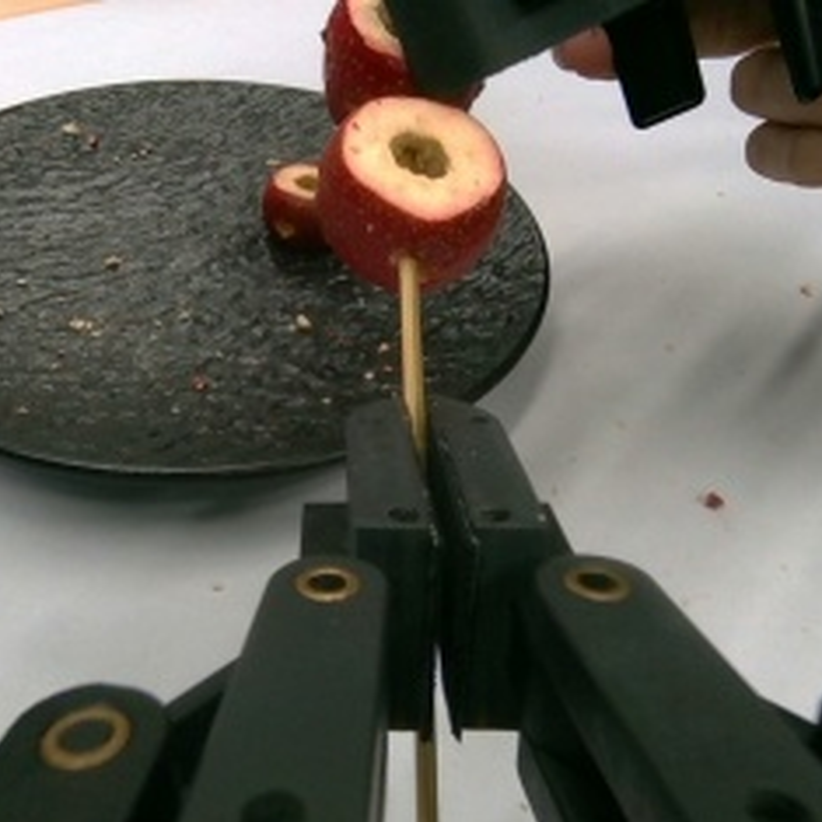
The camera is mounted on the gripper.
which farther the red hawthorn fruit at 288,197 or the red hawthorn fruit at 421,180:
red hawthorn fruit at 288,197
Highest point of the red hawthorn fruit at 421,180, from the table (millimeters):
91
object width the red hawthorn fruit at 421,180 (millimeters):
33
